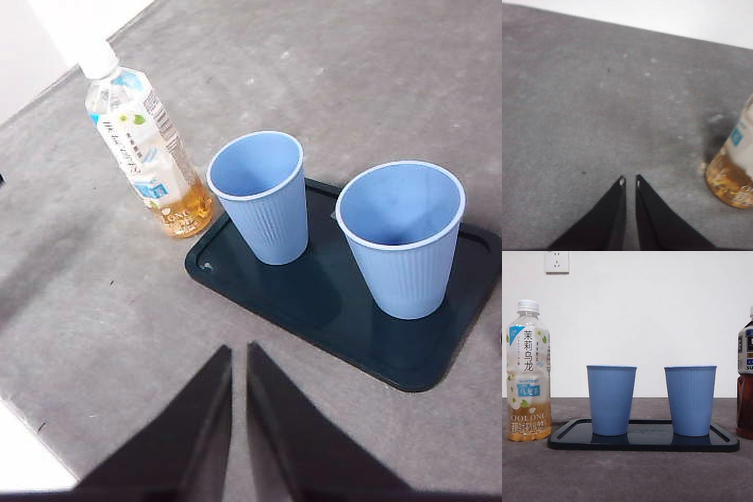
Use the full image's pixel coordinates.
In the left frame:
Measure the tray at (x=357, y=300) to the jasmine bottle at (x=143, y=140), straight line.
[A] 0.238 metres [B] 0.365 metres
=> A
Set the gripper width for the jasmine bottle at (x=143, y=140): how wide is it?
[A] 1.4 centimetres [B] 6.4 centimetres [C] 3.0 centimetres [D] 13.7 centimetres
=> B
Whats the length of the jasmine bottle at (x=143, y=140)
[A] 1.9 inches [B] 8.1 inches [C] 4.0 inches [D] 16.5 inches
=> B
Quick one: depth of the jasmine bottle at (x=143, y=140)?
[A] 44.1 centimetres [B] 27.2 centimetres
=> A
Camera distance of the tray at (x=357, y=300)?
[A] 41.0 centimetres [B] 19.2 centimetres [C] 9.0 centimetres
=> A
